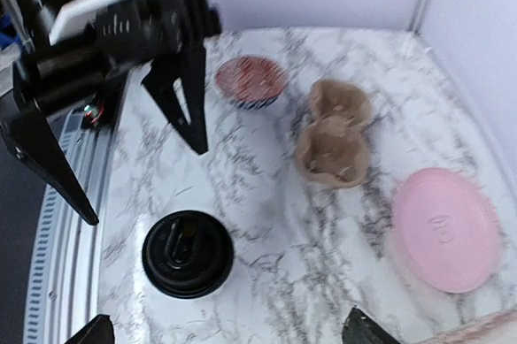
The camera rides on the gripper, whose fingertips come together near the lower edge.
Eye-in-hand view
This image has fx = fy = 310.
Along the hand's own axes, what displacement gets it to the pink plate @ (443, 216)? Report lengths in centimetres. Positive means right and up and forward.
(33.1, -13.1, 25.8)
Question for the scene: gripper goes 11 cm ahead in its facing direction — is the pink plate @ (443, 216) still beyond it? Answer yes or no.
yes
